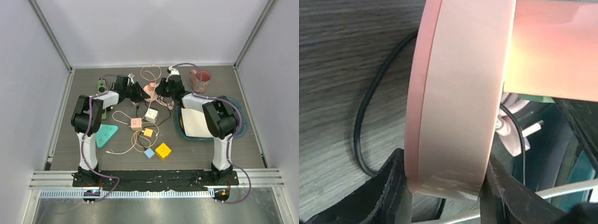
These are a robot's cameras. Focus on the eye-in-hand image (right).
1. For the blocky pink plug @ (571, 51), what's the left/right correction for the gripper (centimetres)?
4.5 right
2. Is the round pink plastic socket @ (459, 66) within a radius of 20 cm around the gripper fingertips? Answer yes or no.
Yes
